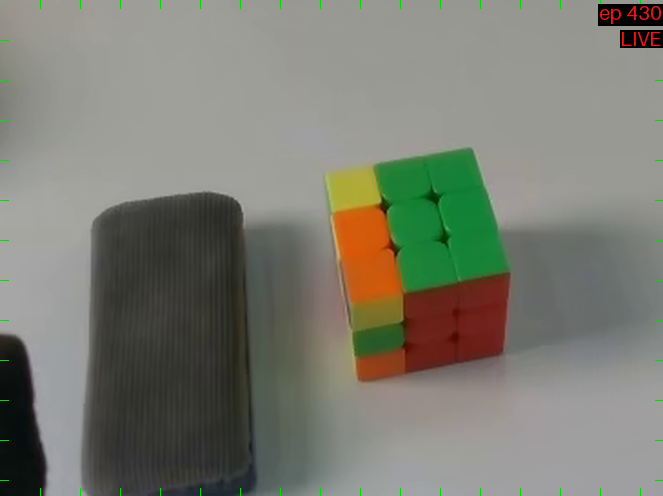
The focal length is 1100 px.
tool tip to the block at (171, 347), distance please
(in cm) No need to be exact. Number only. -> 26
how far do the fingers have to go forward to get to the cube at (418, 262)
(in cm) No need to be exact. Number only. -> 19
